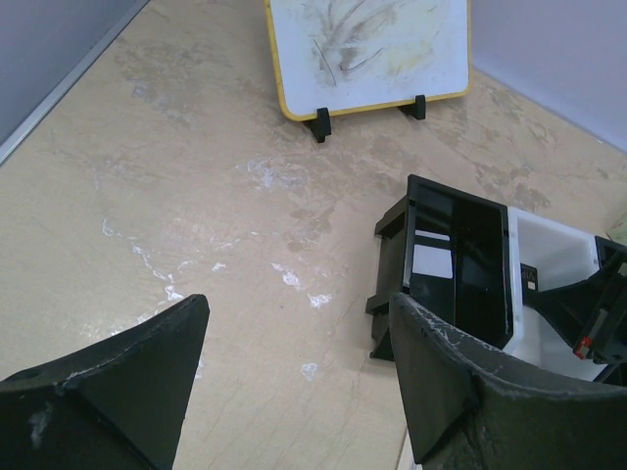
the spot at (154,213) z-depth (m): 0.374
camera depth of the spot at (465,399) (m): 0.074
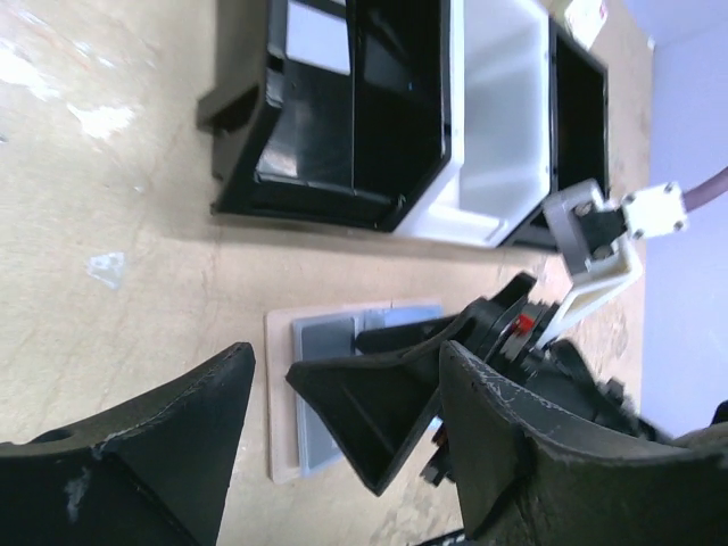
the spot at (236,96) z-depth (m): 0.194
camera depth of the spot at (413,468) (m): 0.347
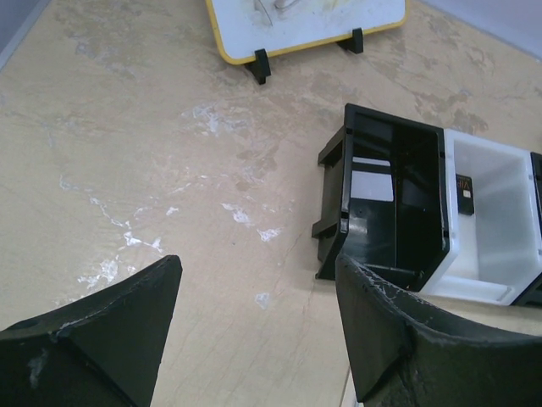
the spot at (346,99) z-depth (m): 0.443
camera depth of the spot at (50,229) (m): 0.315
